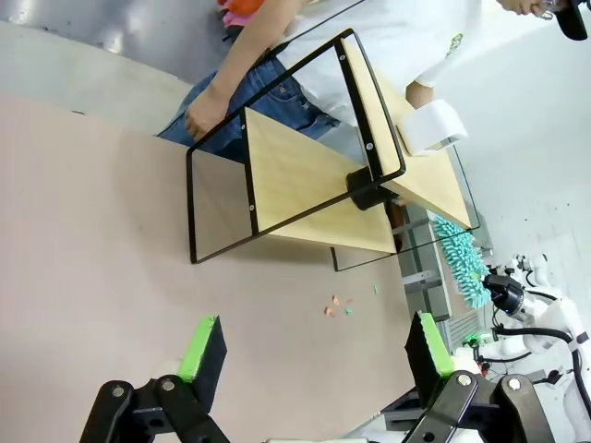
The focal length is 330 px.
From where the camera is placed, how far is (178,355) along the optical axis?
44.4cm

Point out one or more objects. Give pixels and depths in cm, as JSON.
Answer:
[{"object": "shelf", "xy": [306, 174], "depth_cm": 54.1}]

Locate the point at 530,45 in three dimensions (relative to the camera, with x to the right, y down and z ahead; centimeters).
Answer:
(150.2, -116.1, 154.4)

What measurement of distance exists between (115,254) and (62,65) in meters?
1.34

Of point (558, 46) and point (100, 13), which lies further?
point (558, 46)

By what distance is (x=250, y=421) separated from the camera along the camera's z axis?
49.0 centimetres

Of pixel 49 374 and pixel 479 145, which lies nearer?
pixel 49 374

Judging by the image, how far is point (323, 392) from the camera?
638 mm

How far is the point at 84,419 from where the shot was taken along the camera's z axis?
1.006 feet

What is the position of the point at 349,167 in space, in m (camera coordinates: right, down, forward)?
(0.107, -0.119, 0.666)

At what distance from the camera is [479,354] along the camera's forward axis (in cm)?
166.6

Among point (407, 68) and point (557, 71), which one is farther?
point (557, 71)

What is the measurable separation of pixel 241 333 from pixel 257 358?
0.177 feet

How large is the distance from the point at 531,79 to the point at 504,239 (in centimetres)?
163.3

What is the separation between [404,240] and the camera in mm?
3445

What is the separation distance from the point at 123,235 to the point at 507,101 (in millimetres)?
2719

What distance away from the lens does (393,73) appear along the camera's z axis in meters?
0.70

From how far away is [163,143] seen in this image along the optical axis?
0.54m
